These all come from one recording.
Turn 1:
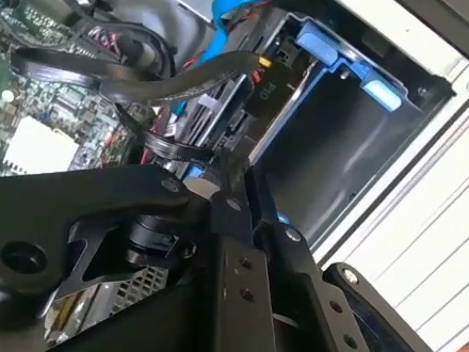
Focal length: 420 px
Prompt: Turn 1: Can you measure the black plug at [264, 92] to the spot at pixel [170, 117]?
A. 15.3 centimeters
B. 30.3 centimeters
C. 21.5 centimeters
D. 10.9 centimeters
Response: D

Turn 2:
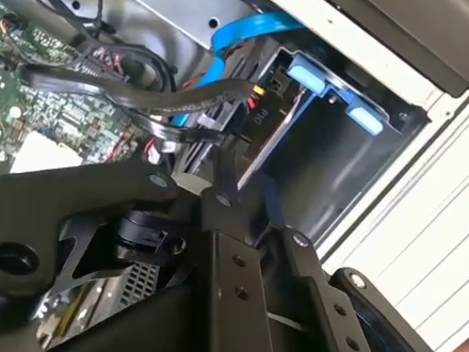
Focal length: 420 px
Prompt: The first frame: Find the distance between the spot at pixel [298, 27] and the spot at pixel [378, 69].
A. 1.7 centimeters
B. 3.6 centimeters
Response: B

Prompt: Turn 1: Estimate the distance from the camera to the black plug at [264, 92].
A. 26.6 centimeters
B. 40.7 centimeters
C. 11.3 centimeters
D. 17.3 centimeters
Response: D

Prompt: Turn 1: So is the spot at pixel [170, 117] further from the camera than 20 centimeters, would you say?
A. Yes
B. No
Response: A

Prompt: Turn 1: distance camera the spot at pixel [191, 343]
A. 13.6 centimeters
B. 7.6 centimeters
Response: B

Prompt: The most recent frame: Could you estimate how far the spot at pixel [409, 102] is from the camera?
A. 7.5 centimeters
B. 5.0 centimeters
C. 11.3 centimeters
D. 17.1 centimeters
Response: D

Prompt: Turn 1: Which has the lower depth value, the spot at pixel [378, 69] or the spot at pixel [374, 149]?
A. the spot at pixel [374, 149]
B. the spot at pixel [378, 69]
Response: B

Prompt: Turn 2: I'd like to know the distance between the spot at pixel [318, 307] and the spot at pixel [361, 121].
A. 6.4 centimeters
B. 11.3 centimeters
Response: B

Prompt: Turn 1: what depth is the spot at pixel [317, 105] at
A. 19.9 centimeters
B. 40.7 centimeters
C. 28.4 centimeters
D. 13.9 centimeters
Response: C

